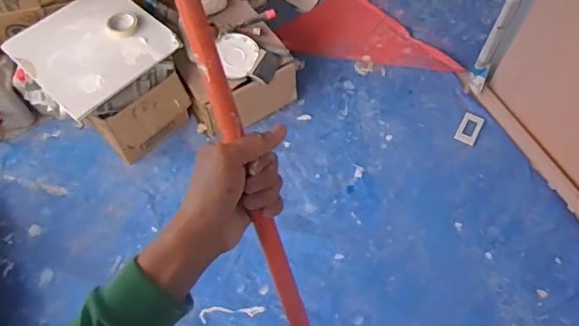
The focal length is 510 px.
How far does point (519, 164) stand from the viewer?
5.555 feet

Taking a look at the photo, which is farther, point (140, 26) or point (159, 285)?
point (140, 26)

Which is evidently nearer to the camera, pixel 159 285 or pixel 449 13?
pixel 159 285

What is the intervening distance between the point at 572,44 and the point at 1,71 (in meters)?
1.739

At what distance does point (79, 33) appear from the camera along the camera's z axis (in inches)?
62.22

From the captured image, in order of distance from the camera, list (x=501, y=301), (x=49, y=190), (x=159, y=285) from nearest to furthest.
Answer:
(x=159, y=285) → (x=501, y=301) → (x=49, y=190)

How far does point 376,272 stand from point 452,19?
1.126m

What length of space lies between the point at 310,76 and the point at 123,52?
2.303ft

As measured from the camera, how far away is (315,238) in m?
1.619

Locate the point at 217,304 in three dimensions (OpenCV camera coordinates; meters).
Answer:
(-0.210, 0.411, 1.533)

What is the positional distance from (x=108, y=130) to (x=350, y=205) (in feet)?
2.620

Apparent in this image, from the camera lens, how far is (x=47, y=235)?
163.8 centimetres

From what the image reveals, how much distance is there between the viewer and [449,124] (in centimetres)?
181.2

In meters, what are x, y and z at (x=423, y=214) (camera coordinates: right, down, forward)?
(0.429, 0.161, 1.652)

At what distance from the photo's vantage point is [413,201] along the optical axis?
66.16 inches

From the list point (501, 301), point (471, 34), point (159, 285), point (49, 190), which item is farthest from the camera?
point (471, 34)

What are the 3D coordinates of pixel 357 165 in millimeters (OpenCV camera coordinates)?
(234, 6, 1753)

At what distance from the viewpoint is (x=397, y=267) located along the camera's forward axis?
1.596 metres

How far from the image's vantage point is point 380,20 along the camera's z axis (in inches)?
80.22

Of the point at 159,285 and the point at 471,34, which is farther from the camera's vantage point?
the point at 471,34

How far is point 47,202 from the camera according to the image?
167.1cm

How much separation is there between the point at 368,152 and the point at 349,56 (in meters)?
0.421

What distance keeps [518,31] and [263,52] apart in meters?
0.800
